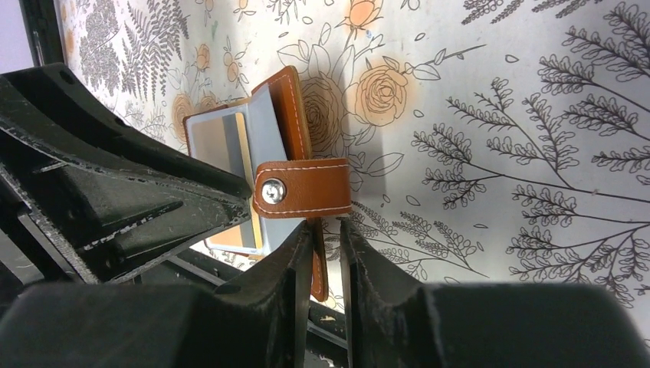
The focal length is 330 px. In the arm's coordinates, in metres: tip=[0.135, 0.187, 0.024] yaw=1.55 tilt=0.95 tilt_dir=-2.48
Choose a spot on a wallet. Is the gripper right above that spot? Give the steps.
Wallet: at (310, 180)
Spot straight below the gripper: (356, 217)
Offset right in the picture ≈ 0.008 m (as if seen from straight overhead; perspective puts the point's pixel left of the landing spot)
Offset up in the picture ≈ 0.025 m
Picture right, in the arm's axes = (cos(yaw), sin(yaw)) = (cos(1.55), sin(1.55)) = (0.021, 1.000)
Picture up, in the arm's axes = (-sin(yaw), cos(yaw)) = (-1.000, 0.021)
Move = offset right × picture right + offset up × picture up = 0.008 × (0.021, 1.000) + 0.025 × (-1.000, 0.021) = (-0.025, 0.009) m
Target = tip + move = (0.135, 0.187) + (-0.025, 0.009) = (0.110, 0.196) m
Distance to move = √((-0.025)² + 0.009²) = 0.027 m
Lined up (within 0.02 m)? 0.027 ≥ 0.02, so no
